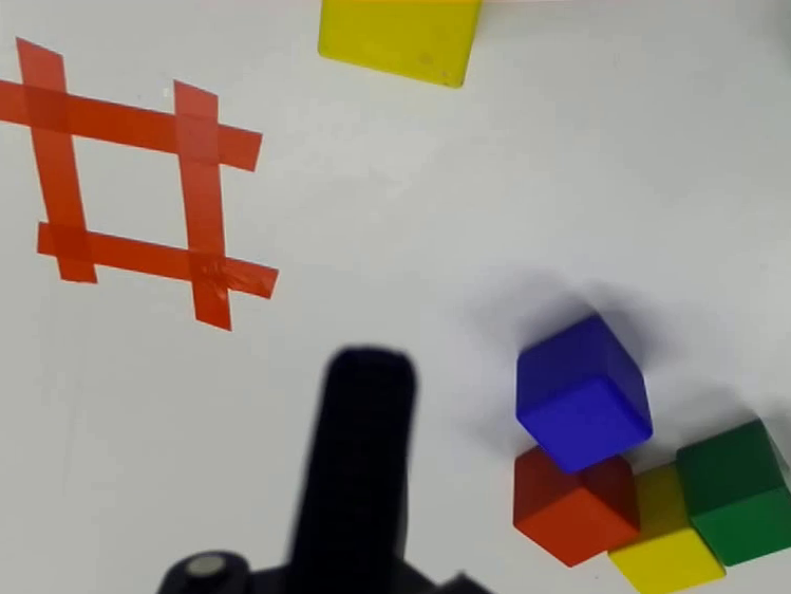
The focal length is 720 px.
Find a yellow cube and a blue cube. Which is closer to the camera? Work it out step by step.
Yellow cube: at (665, 561), depth ~ 39.9 cm
Blue cube: at (581, 382), depth ~ 32.8 cm
Comparison: 32.8 < 39.9
Answer: blue cube
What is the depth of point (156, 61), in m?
0.30
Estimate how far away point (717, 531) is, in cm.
38.0
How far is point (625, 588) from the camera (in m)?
0.50
